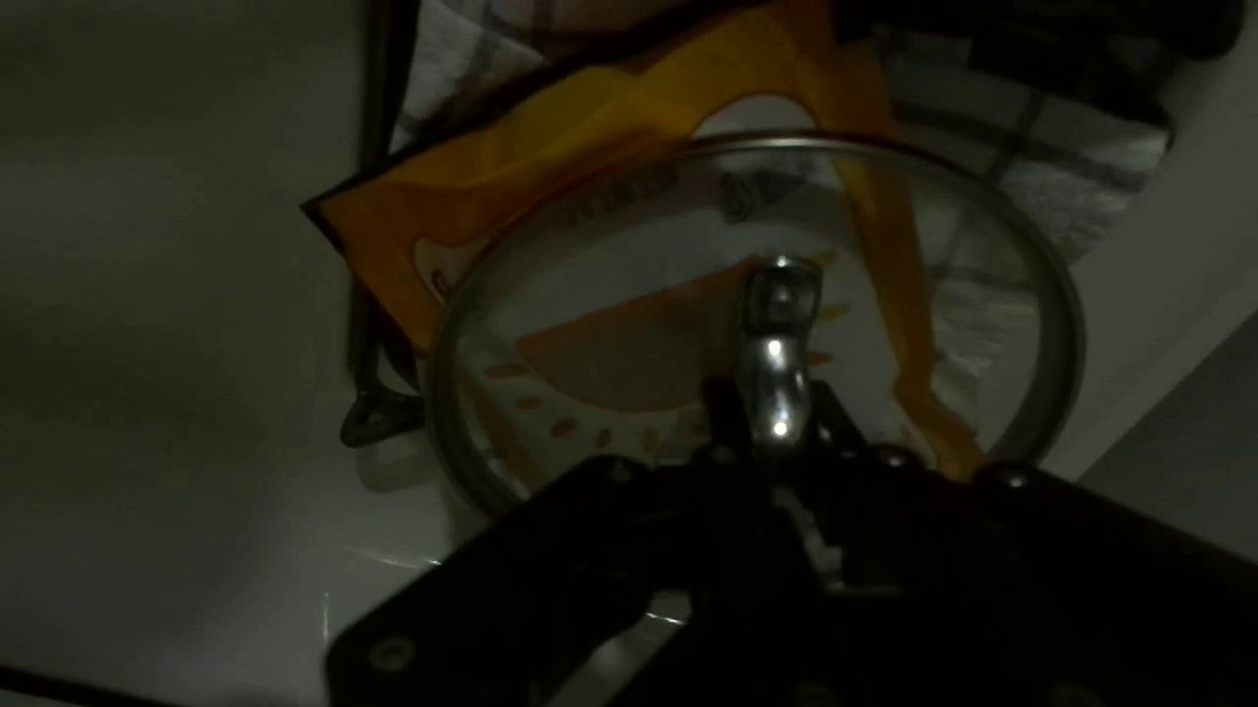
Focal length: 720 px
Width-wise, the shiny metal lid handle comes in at 1.5 cm.
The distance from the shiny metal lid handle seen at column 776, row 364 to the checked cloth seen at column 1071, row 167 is 9.0 cm.
